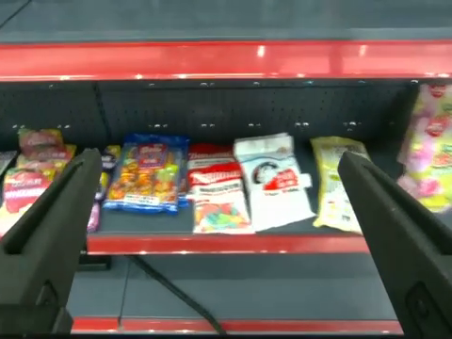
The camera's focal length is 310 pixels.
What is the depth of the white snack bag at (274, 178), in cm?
69.6
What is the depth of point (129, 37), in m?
0.34
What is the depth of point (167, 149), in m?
0.76
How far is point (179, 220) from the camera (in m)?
0.65
